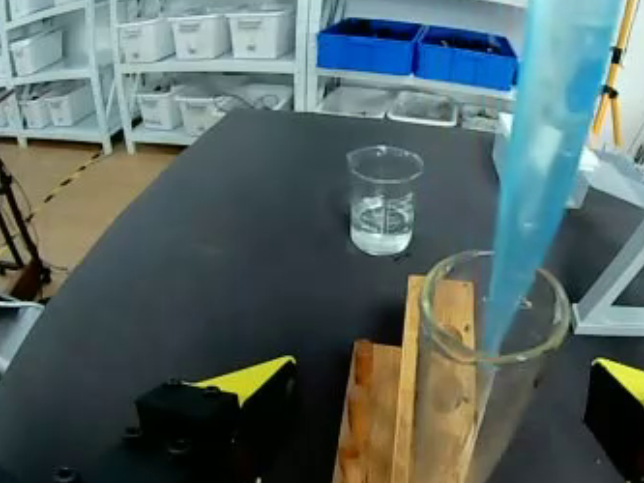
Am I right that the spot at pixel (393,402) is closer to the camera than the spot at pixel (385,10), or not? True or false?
True
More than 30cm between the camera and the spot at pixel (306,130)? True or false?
True
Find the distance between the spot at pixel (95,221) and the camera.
177cm
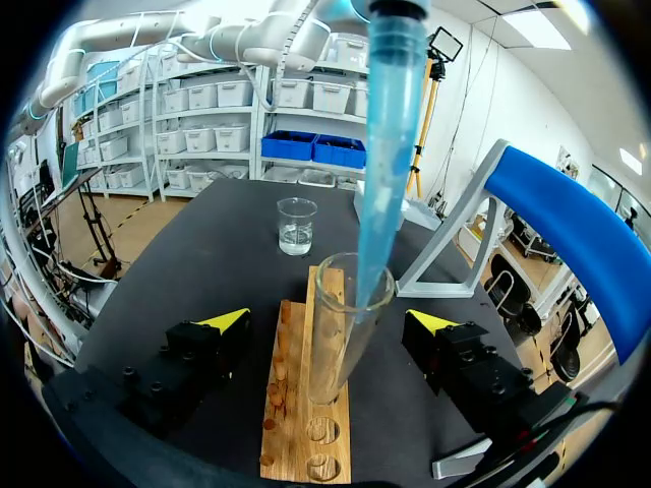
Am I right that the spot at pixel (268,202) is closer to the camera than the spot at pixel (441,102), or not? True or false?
True
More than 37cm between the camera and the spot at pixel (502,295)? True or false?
True
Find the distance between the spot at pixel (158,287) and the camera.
25cm
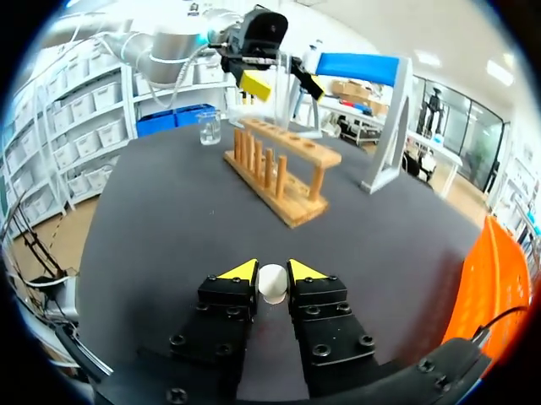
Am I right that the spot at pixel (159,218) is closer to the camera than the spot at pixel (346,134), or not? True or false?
True
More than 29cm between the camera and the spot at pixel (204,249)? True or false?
False
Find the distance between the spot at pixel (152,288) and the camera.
13cm
